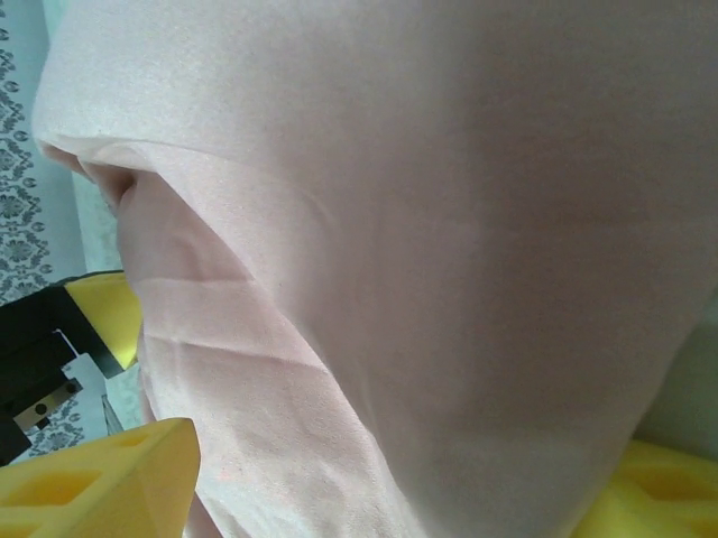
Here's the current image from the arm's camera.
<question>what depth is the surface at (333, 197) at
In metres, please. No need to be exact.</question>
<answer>0.10 metres</answer>
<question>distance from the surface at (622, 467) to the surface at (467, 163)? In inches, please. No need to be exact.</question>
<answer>2 inches</answer>
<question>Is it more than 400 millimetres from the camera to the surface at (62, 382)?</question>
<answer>no</answer>
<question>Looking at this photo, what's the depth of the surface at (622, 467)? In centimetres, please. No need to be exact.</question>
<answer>7 centimetres</answer>
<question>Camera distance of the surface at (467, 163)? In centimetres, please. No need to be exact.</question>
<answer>8 centimetres</answer>
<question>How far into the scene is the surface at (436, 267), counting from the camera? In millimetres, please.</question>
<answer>82 millimetres</answer>
